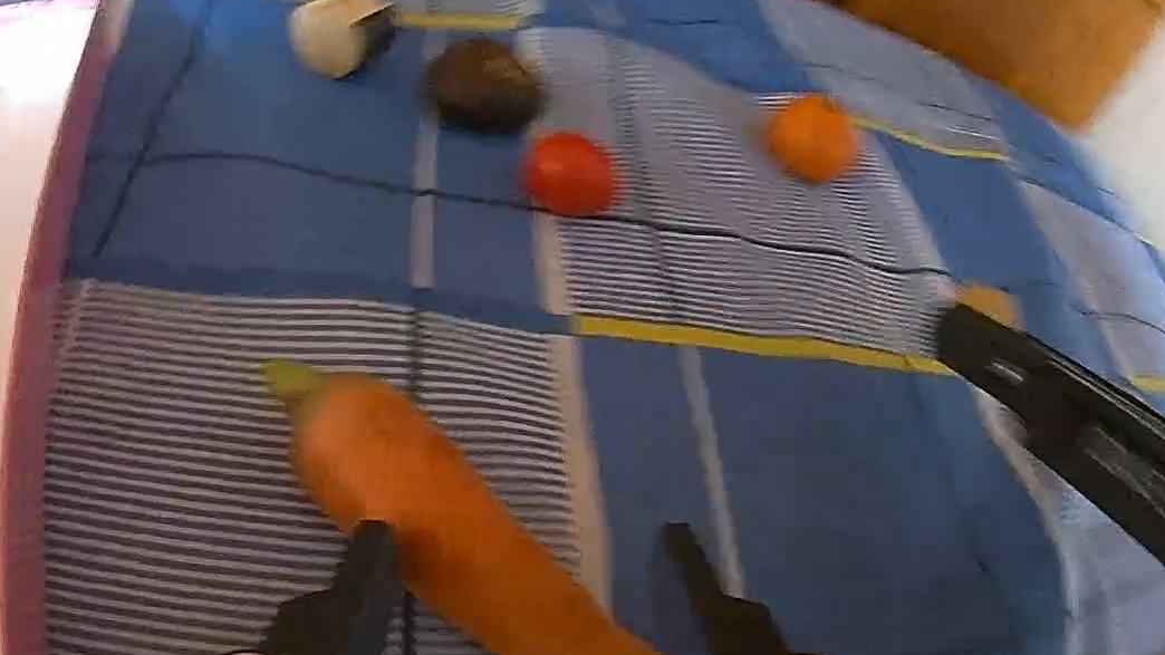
Operator: With x increasing to the right across the image, is the x-coordinate of the red tomato at pixel (x=567, y=172) less than that of the carrot?
Robot: no
Operator: To separate the carrot from the red tomato at pixel (x=567, y=172) by inserting the gripper between them, on which side of the carrot does it enter in the image, left or right?
Robot: right
